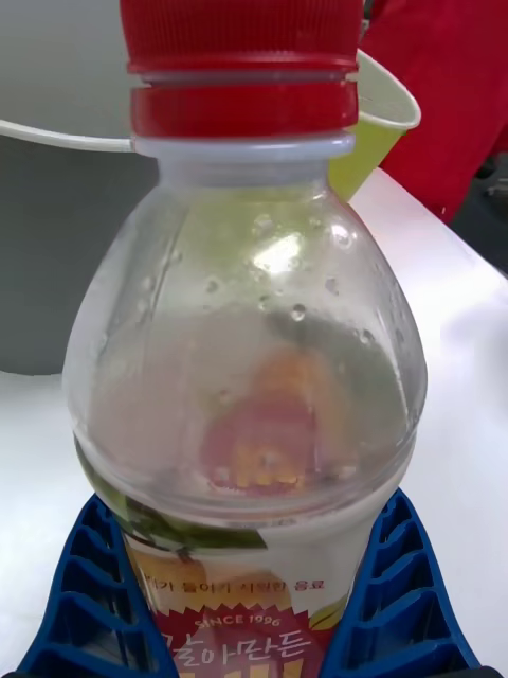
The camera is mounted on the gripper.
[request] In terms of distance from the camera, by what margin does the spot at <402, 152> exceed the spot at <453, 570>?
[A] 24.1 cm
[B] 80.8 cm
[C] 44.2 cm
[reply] C
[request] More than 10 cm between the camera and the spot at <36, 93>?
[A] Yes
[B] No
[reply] A
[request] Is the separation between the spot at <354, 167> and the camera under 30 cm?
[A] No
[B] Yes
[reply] A
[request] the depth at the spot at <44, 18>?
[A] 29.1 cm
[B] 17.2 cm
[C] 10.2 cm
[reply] A
